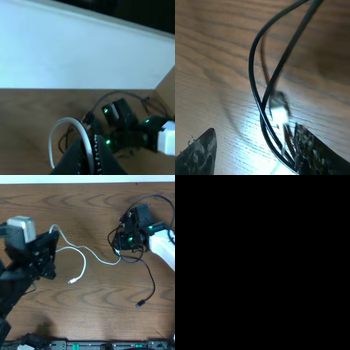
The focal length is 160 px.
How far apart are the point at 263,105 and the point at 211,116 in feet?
0.229

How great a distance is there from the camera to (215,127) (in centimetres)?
18.7

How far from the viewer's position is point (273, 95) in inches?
6.20

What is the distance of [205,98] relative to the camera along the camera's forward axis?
187 millimetres

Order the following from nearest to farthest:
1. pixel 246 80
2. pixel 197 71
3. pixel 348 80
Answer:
pixel 348 80
pixel 246 80
pixel 197 71

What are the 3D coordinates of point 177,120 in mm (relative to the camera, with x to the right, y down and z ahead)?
(-117, 45, 208)

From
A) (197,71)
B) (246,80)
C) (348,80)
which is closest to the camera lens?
(348,80)

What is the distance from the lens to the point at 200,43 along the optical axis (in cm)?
18.0

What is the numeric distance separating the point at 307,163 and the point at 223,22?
15.1 cm

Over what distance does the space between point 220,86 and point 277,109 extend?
2.75 inches

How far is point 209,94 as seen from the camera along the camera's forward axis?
0.184 meters

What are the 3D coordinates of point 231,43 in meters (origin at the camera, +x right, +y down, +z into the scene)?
(-0.034, -0.047, 0.166)

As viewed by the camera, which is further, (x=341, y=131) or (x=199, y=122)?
(x=199, y=122)

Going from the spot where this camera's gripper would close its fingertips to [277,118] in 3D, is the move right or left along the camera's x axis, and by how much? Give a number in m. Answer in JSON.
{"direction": "right", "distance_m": 0.021}

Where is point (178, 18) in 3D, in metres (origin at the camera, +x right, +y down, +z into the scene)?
(-0.104, -0.086, 0.186)

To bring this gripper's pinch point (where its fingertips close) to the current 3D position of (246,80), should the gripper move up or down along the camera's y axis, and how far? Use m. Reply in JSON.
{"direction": "up", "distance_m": 0.042}

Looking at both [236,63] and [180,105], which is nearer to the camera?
[236,63]

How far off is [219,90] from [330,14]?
13.0cm

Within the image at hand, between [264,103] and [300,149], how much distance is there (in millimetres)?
74

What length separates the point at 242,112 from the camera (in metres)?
0.172

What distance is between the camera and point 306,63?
0.144m

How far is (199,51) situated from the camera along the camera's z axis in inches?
7.15

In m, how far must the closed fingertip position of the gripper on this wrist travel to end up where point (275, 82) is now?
0.075

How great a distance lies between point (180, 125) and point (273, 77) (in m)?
0.148

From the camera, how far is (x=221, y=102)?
0.180 metres

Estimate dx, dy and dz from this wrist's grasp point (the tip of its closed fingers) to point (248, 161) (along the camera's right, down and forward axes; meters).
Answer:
(-0.009, 0.049, 0.082)
